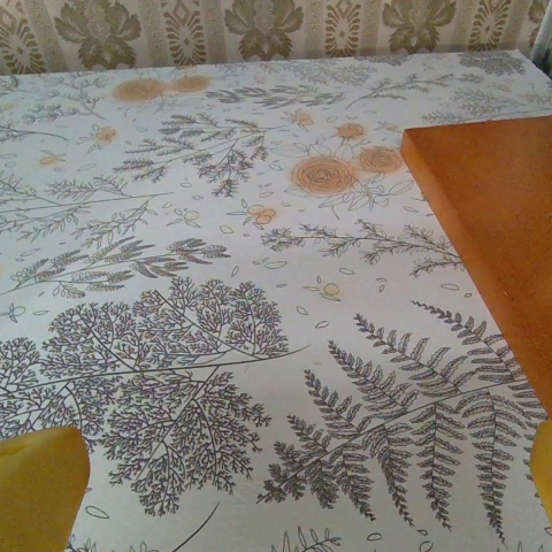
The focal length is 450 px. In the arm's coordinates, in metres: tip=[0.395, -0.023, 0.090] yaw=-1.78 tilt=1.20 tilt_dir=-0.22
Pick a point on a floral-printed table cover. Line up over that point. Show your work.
Floral-printed table cover: pixel (198, 267)
Where the gripper would land: (308, 541)
Offset right in the picture ~ -0.054 m
Offset up in the picture ~ 0.124 m
Picture right, in the arm's axes = (cos(yaw), sin(yaw)) = (cos(-1.78), sin(-1.78)) = (-0.208, -0.978)
Picture up, in the arm's axes = (-sin(yaw), cos(yaw)) = (0.978, -0.208)
Move = offset right * picture right + offset up * picture up = -0.054 * (-0.208, -0.978) + 0.124 * (0.978, -0.208) = (0.133, 0.027) m
New position = tip + move = (0.395, -0.023) + (0.133, 0.027) = (0.528, 0.004) m
Length of the move = sqrt(0.133**2 + 0.027**2) = 0.136 m
Already lined up (within 0.02 m)? 0.136 >= 0.02, so no
